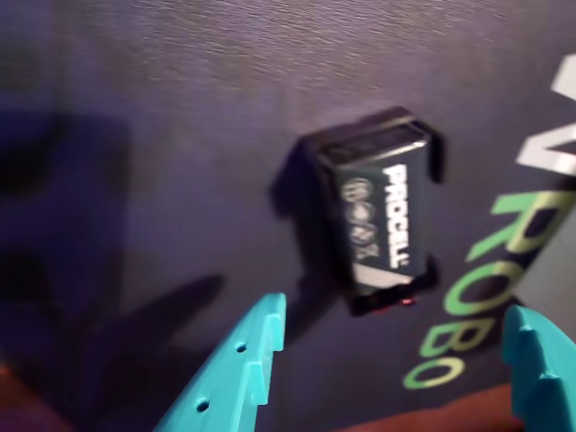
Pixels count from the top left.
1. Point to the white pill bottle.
I can't tell, because I don't see any white pill bottle.
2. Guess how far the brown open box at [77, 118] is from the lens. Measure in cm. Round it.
This image doesn't seem to have a brown open box in it.
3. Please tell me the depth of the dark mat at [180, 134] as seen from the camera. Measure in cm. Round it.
About 12 cm from the camera.
